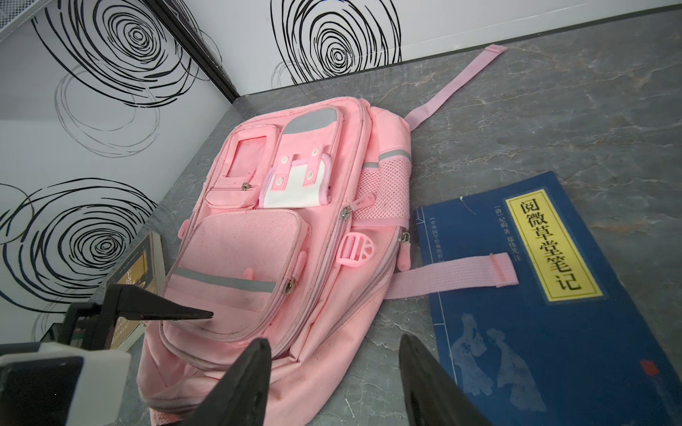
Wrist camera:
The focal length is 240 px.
Seen from the wrist camera, if the gripper carried a box over to the blue book, which way would the gripper move, left or right?
A: right B: left
A
If a rail moved the gripper sideways until it reached the blue book, would it carry the gripper left or right in the camera image?
A: right B: left
A
